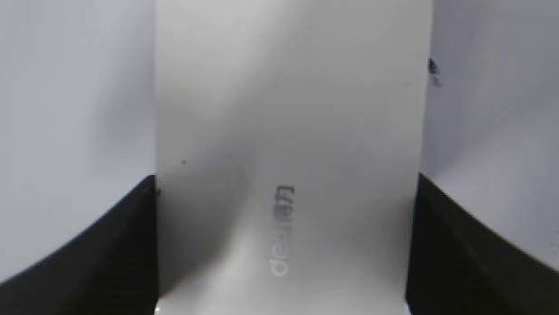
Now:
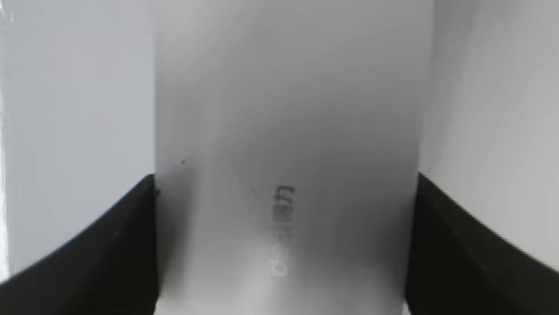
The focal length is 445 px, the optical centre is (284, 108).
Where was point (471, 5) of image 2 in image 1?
out of view
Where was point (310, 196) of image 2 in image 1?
moved
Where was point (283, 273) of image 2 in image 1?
moved
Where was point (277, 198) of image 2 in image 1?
moved
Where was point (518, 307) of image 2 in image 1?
on the gripper
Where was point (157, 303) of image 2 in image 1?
moved
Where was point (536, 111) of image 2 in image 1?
out of view
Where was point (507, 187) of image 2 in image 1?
out of view
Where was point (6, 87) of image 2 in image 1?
out of view
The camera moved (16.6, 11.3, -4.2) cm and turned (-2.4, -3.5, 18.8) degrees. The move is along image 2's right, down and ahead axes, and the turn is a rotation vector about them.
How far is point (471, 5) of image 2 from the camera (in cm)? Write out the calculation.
Same point in image 1: out of view, so can't triangulate
Estimated depth ≈ 20.5 cm
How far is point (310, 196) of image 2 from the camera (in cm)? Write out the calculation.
Same point in image 1: it moved, so can't triangulate
Estimated depth ≈ 10.2 cm
